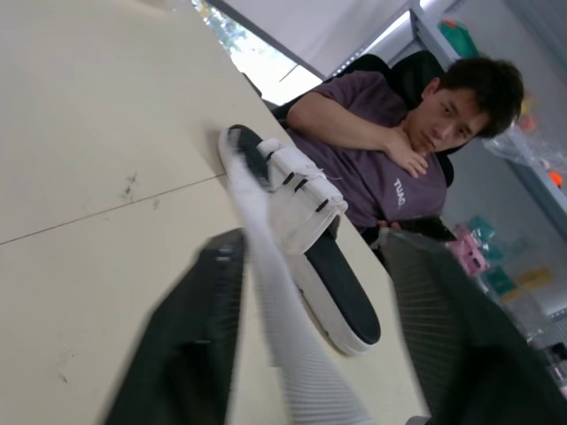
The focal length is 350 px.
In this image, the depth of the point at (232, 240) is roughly 94 mm.
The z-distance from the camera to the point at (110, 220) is 215 mm.
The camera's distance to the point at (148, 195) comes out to 252 mm.
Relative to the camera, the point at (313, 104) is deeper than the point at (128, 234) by 678 mm.
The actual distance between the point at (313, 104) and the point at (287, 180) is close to 625 mm.
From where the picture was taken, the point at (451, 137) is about 935 mm away.
